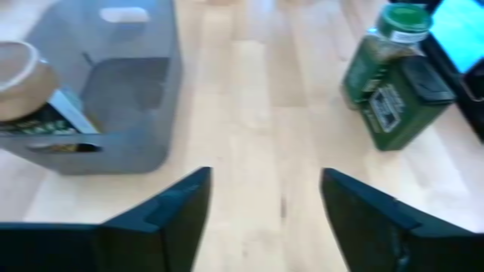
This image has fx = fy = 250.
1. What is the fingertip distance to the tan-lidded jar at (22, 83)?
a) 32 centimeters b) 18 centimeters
b)
